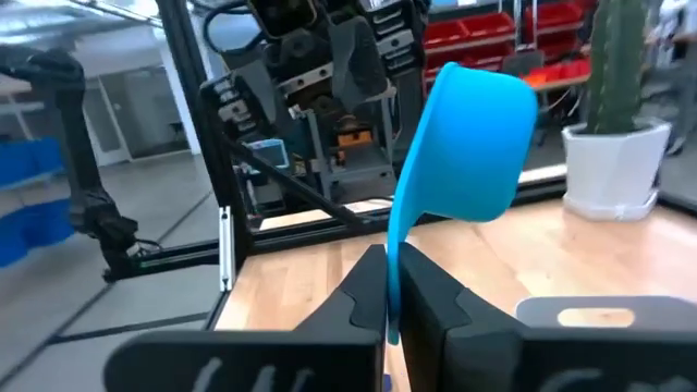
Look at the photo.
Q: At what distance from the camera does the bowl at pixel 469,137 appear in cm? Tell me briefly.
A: The bowl at pixel 469,137 lies at roughly 13.0 cm from the camera.
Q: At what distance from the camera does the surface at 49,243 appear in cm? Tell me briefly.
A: The surface at 49,243 lies at roughly 318.2 cm from the camera.
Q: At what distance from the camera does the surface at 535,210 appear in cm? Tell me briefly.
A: The surface at 535,210 lies at roughly 63.7 cm from the camera.
